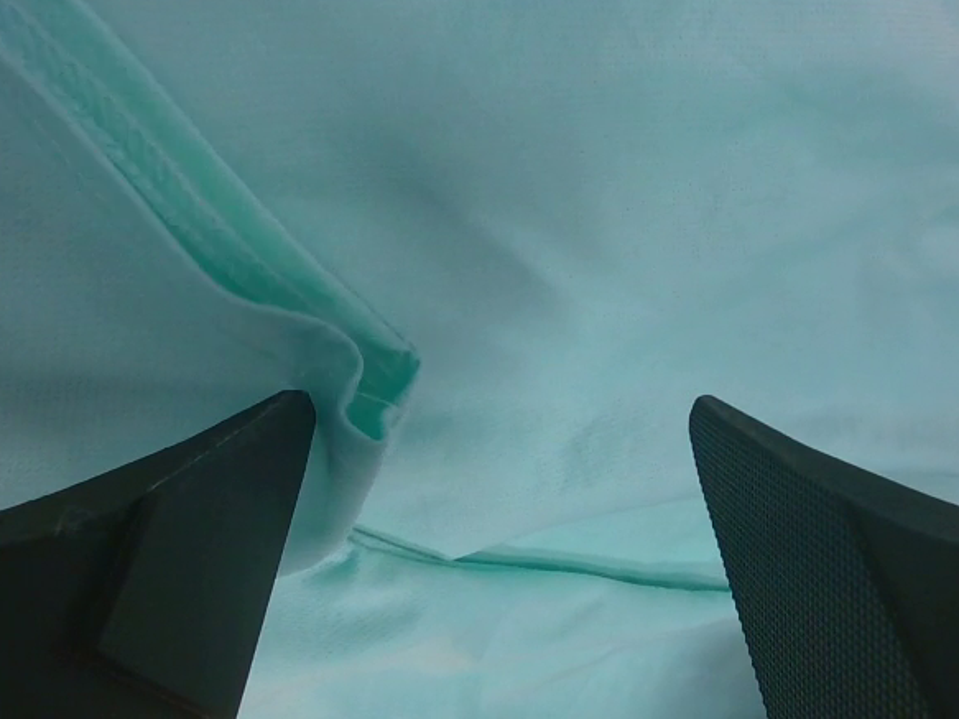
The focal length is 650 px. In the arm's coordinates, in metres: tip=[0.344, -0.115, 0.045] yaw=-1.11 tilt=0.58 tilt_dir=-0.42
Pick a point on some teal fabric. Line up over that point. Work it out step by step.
Teal fabric: pixel (630, 171)
Where the gripper would land: (444, 344)
Gap right in the image ≈ 0.054 m
Gap up in the image ≈ 0.041 m
Image right, in the arm's axes = (cos(yaw), sin(yaw)) = (cos(-1.11), sin(-1.11)) = (0.445, -0.896)
Image up, in the arm's axes = (-sin(yaw), cos(yaw)) = (0.896, 0.445)
Move = gap right × image right + gap up × image up = 0.054 × (0.445, -0.896) + 0.041 × (0.896, 0.445) = (0.061, -0.030) m
New position = tip + move = (0.344, -0.115) + (0.061, -0.030) = (0.405, -0.145) m
Length of the move = √(0.061² + (-0.030)²) = 0.068 m
Lined up to begin with (within 0.02 m)? 0.068 ≥ 0.02, so no
